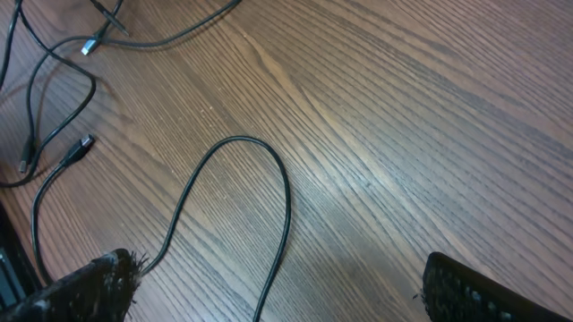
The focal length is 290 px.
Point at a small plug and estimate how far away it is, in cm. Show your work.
Position in the image: (76, 153)
Edge pixels: (63, 165), (93, 136)
Apparent span = √((93 - 63)² + (165 - 136)²) = 42 px
Real span ≈ 5.2 cm
Distance = focal length · real span / apparent span = 290 · 5.2 / 42 = 35.9 cm
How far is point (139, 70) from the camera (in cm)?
34.9
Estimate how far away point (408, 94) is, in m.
0.268
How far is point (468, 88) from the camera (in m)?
0.256
